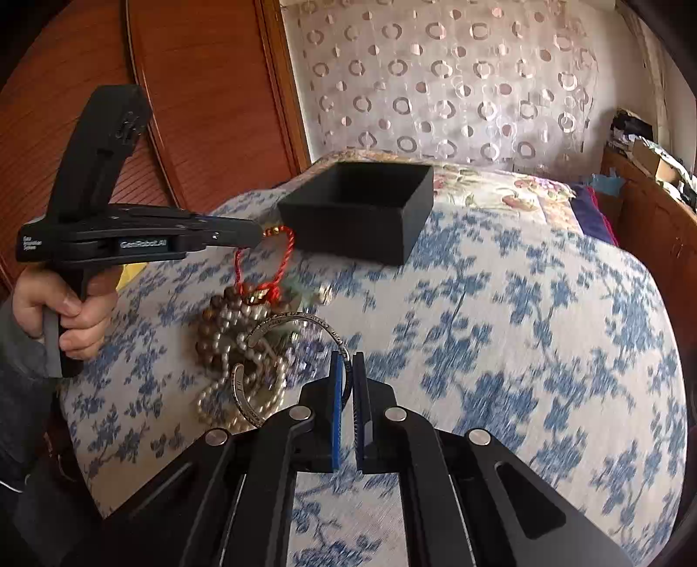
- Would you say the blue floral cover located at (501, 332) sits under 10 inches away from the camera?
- Yes.
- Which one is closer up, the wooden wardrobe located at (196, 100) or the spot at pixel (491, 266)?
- The spot at pixel (491, 266).
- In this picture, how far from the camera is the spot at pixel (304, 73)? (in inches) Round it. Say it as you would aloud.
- Sixty-five inches.
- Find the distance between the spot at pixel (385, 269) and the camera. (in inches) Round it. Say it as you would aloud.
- Nine inches.
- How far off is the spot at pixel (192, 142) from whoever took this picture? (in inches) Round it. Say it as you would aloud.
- Thirty inches.
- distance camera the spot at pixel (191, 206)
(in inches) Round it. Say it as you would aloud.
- Thirty-four inches.
